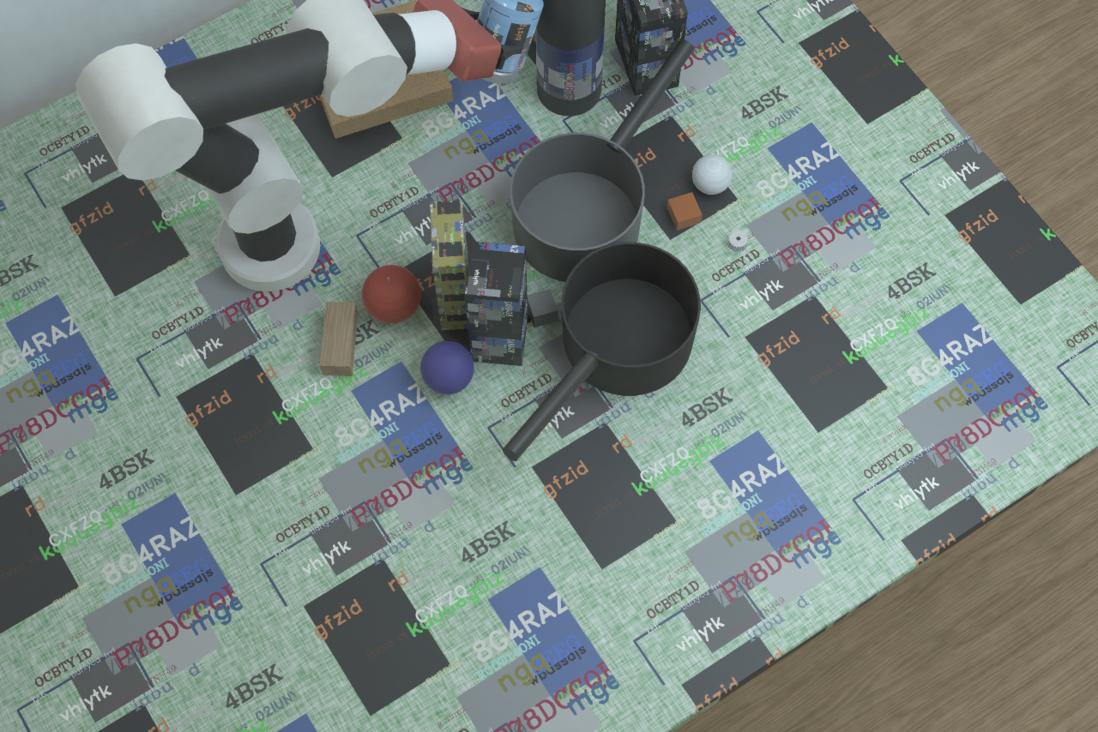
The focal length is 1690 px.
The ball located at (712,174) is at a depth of 2.18 m.
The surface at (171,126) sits 1.77 m from the camera.
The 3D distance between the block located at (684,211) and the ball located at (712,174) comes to 0.06 m.
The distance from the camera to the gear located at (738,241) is 2.18 m.
